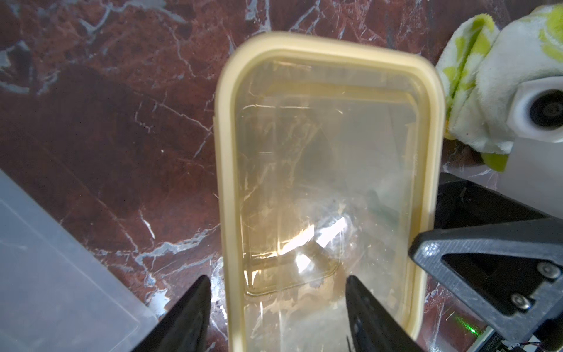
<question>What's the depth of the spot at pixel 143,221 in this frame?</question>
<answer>128 mm</answer>
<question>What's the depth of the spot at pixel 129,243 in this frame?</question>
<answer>127 mm</answer>
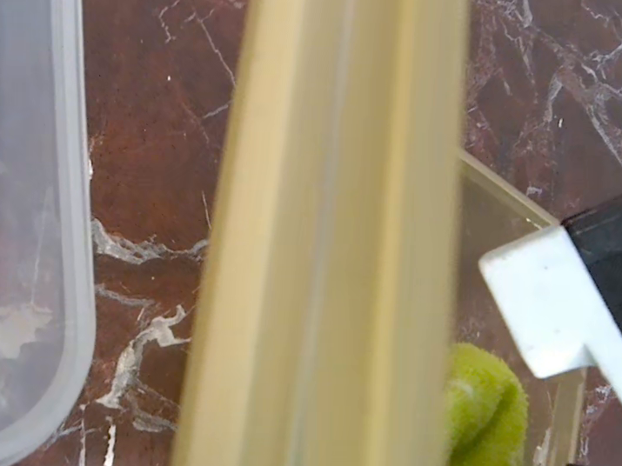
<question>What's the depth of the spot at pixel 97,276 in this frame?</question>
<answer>184 mm</answer>
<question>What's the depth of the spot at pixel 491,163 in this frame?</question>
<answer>336 mm</answer>
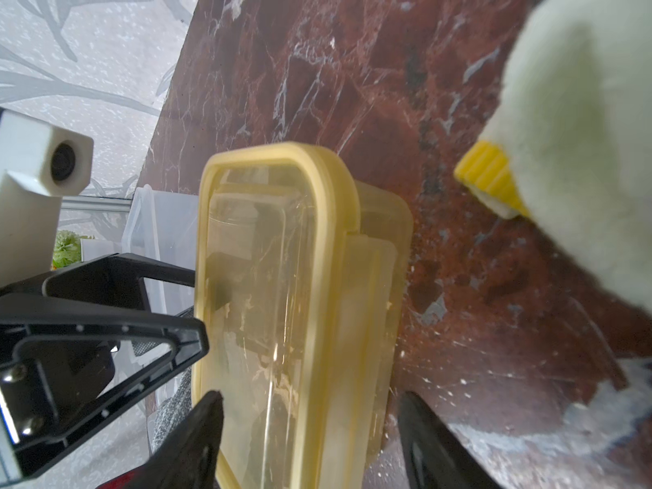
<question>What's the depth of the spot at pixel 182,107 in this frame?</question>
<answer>398 mm</answer>
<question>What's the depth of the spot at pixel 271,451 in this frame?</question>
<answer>121 mm</answer>
